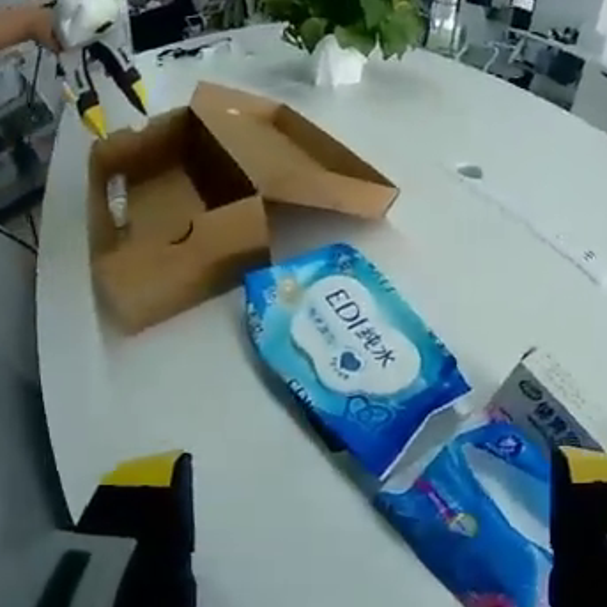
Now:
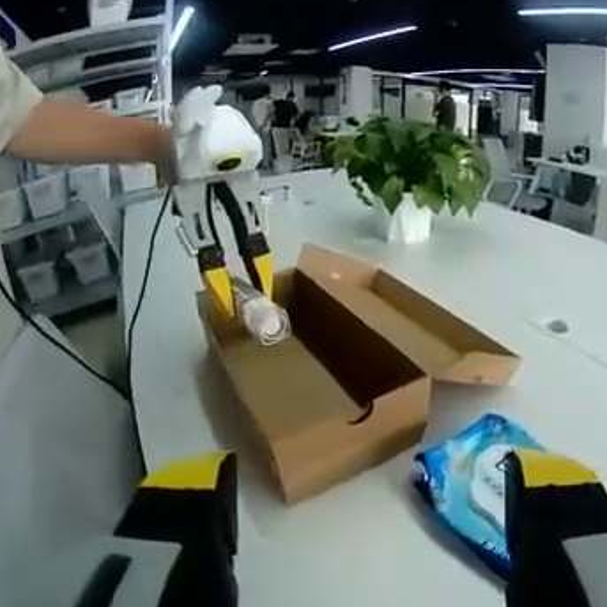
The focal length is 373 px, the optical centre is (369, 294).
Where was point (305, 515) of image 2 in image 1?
[143, 342]
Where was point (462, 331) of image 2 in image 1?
[348, 163]
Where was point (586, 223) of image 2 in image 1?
[565, 101]
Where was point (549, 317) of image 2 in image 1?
[464, 163]
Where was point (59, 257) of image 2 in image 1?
[17, 143]
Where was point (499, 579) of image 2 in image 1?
[313, 432]
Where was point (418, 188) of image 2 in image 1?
[342, 29]
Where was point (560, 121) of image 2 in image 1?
[552, 1]
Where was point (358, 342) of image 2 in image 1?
[223, 169]
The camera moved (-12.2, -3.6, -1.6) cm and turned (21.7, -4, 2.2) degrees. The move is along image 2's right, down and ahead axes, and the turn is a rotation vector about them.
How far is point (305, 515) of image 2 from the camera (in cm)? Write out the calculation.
In image 1: (143, 342)
Lens distortion: too large to triangulate
Depth by eye ≈ 28.1 cm
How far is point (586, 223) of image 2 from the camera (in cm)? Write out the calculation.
In image 1: (565, 101)
Lens distortion: too large to triangulate
Depth by eye ≈ 364.2 cm
